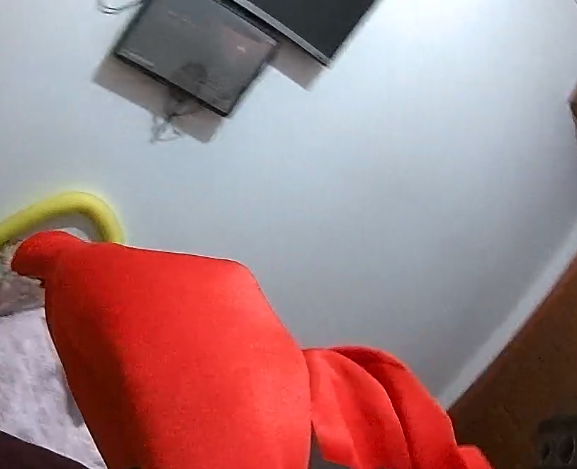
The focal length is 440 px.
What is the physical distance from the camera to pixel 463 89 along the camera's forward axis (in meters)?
1.500

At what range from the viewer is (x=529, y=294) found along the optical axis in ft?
7.008

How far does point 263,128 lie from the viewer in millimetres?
1348

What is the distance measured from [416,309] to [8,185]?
1.685 metres

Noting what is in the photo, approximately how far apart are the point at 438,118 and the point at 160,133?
97.4 centimetres

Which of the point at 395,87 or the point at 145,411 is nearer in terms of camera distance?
the point at 145,411

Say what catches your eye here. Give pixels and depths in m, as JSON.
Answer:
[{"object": "bed", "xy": [4, 367], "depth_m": 0.432}, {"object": "yellow tube", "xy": [40, 218], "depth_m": 1.186}]

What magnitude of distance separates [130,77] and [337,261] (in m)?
0.977

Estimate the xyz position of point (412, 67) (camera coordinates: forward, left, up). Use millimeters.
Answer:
(1409, -437, 594)

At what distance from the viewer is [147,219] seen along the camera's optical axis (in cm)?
135.2

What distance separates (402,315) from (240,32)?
1.346 meters

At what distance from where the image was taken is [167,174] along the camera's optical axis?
131.1cm

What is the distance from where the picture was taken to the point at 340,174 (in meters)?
1.496

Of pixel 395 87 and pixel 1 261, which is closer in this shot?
pixel 1 261

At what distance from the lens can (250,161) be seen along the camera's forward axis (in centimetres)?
138.1

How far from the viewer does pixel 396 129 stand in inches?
58.57

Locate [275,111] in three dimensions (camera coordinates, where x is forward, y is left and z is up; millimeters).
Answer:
(1337, 34, 388)

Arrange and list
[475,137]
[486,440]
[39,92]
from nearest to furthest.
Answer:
[39,92] → [475,137] → [486,440]
